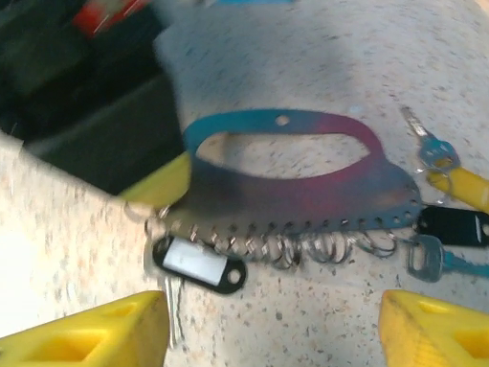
- What is the remaining forward travel for the fingers to reach the small blue key at (439, 263)?
A) 15 inches
B) 9 inches
C) 4 inches
D) 6 inches
- C
- What is the remaining forward travel for the fingers to reach the white label at (195, 263)?
A) 5 inches
B) 3 inches
C) 2 inches
D) 1 inch
- B
- What is the remaining forward travel for the fingers to reach the plain black tag at (457, 224)?
A) 3 inches
B) 4 inches
C) 2 inches
- B
- What is the remaining forward travel for the fingers to reach the yellow-headed key at (465, 187)?
A) 3 inches
B) 5 inches
- B
